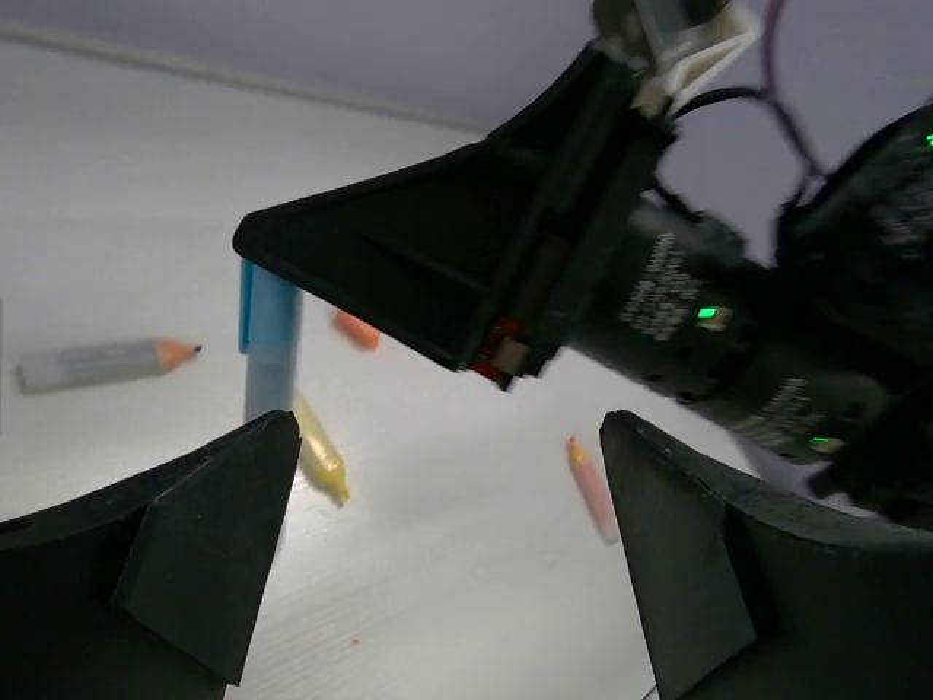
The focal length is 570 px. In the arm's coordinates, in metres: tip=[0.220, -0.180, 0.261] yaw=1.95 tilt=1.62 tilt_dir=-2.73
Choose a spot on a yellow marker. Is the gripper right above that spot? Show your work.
Yellow marker: at (322, 463)
Where the gripper would land: (220, 658)
Error right in the image ≈ 0.032 m
Error up in the image ≈ 0.127 m
Image right, in the arm's axes = (cos(yaw), sin(yaw)) = (cos(1.95), sin(1.95)) = (-0.370, 0.929)
Image up, in the arm's axes = (-sin(yaw), cos(yaw)) = (-0.929, -0.370)
Move = error right × image right + error up × image up = 0.032 × (-0.370, 0.929) + 0.127 × (-0.929, -0.370) = (-0.130, -0.017) m
Goal = tip + move = (0.220, -0.180) + (-0.130, -0.017) = (0.090, -0.197) m
Length of the move = √((-0.130)² + (-0.017)²) = 0.131 m
Lined up (within 0.02 m)? 0.131 ≥ 0.02, so no
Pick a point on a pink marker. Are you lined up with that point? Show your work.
Pink marker: at (585, 470)
Where the gripper would land: (220, 658)
Error right in the image ≈ 0.284 m
Error up in the image ≈ 0.201 m
Image right, in the arm's axes = (cos(yaw), sin(yaw)) = (cos(1.95), sin(1.95)) = (-0.370, 0.929)
Image up, in the arm's axes = (-sin(yaw), cos(yaw)) = (-0.929, -0.370)
Move = error right × image right + error up × image up = 0.284 × (-0.370, 0.929) + 0.201 × (-0.929, -0.370) = (-0.292, 0.189) m
Goal = tip + move = (0.220, -0.180) + (-0.292, 0.189) = (-0.072, 0.009) m
Length of the move = √((-0.292)² + 0.189²) = 0.348 m
Lined up (within 0.02 m)? 0.348 ≥ 0.02, so no
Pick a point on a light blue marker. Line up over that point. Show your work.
Light blue marker: at (270, 299)
Where the gripper would land: (220, 658)
Error right in the image ≈ -0.050 m, after correcting for the viewing angle (in raw pixels, the point is right of the landing spot)
Error up in the image ≈ 0.046 m
Image right, in the arm's axes = (cos(yaw), sin(yaw)) = (cos(1.95), sin(1.95)) = (-0.370, 0.929)
Image up, in the arm's axes = (-sin(yaw), cos(yaw)) = (-0.929, -0.370)
Move = error right × image right + error up × image up = -0.050 × (-0.370, 0.929) + 0.046 × (-0.929, -0.370) = (-0.024, -0.063) m
Goal = tip + move = (0.220, -0.180) + (-0.024, -0.063) = (0.196, -0.243) m
Length of the move = √((-0.024)² + (-0.063)²) = 0.067 m
Lined up to begin with (within 0.02 m)? 0.067 ≥ 0.02, so no
